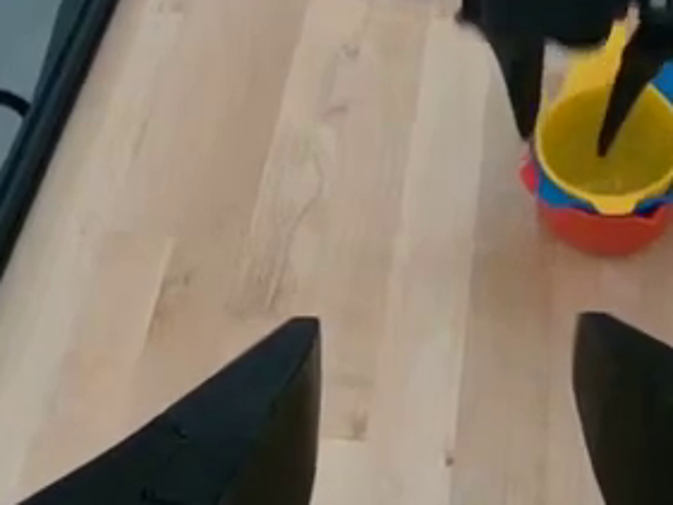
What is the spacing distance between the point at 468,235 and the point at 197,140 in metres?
0.203

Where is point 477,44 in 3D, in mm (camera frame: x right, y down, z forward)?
(98, -144, 525)

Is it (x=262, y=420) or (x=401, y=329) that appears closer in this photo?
(x=262, y=420)

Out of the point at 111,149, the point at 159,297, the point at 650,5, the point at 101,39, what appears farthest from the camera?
the point at 101,39

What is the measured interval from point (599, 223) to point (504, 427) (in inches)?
4.67

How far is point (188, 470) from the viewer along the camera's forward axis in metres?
0.064

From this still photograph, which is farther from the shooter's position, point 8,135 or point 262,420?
point 8,135

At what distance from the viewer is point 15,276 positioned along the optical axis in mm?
516

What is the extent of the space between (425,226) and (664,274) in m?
0.139

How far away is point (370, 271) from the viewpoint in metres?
0.462

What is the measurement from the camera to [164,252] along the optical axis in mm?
499

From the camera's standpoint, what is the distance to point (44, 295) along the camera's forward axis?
0.503 meters

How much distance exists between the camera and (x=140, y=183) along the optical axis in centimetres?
53.0

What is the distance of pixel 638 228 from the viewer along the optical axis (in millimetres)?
407

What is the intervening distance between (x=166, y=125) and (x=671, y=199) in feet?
1.114

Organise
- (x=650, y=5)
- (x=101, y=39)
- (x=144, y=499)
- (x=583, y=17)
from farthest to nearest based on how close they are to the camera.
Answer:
(x=101, y=39) → (x=650, y=5) → (x=583, y=17) → (x=144, y=499)

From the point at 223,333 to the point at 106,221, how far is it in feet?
0.410

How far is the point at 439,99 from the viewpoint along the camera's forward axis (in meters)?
0.510

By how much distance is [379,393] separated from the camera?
16.73 inches

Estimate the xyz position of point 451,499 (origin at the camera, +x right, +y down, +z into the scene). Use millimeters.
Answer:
(58, 123, 390)

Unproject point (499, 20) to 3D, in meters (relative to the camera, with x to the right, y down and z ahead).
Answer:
(0.063, -0.090, 0.292)

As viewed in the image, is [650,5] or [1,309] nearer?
[650,5]

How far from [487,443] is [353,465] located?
71mm
